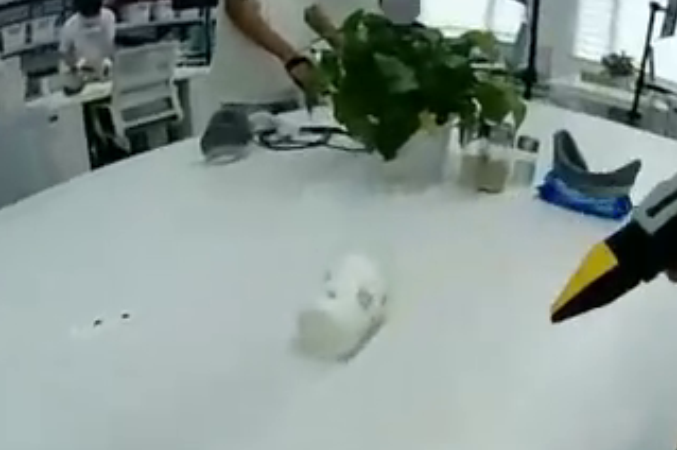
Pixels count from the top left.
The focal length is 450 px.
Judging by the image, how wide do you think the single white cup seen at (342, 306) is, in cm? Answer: 6.1 centimeters.
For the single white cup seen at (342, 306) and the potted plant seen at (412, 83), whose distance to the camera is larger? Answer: The potted plant.
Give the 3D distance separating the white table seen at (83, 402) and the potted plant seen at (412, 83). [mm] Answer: 614 millimeters.
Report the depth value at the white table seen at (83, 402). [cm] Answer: 32.1 centimeters.
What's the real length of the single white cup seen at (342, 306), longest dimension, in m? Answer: 0.103 meters.
